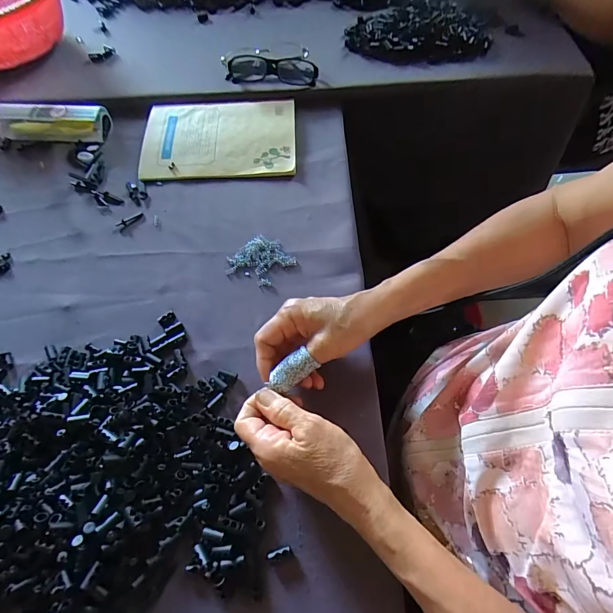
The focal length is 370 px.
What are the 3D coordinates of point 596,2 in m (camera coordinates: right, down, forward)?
(0.397, -0.416, 0.503)

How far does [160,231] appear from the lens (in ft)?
1.482

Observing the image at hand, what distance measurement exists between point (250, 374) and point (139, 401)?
0.103 m

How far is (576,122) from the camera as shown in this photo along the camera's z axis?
604mm

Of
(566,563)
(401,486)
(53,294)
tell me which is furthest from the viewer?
(53,294)

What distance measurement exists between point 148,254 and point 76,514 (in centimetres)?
27.0

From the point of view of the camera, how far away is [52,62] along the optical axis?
0.621 metres

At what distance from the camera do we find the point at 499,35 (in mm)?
588

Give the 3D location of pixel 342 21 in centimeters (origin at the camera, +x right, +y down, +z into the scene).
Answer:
(6.2, -49.3, 63.4)

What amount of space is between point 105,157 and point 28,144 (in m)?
0.125

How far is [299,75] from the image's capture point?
55.0cm

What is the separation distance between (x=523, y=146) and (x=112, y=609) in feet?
2.681

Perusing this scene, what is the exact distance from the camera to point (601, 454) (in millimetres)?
177

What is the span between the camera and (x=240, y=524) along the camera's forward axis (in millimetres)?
293

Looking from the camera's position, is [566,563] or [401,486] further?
[401,486]

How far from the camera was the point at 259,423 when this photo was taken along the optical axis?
0.945ft

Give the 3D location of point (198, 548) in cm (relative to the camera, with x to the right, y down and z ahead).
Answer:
(-8.4, 18.7, 28.5)

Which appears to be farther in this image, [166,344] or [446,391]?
[166,344]

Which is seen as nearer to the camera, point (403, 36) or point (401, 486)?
point (401, 486)

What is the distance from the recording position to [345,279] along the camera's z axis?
408 millimetres

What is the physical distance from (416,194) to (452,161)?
0.100 metres

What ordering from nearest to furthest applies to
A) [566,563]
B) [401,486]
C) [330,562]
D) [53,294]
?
1. [566,563]
2. [330,562]
3. [401,486]
4. [53,294]

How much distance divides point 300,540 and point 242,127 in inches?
19.64
